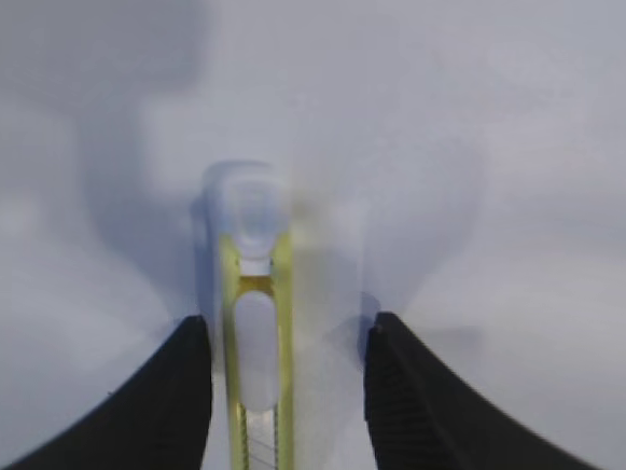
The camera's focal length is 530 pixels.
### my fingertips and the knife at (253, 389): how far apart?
Looks like 1.5 cm.

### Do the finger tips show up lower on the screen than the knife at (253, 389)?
No.

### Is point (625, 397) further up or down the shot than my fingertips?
Point (625, 397) is further down in the shot.

